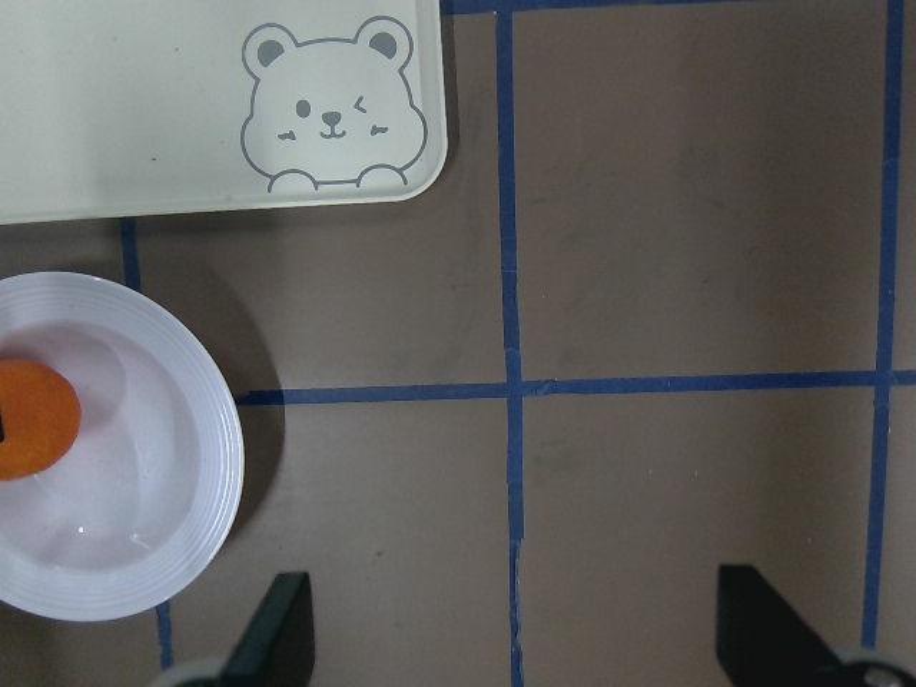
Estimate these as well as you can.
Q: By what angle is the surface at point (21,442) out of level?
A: 16°
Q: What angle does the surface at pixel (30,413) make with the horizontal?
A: 33°
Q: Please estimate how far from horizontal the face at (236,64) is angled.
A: 0°
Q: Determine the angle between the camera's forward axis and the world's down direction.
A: 7°
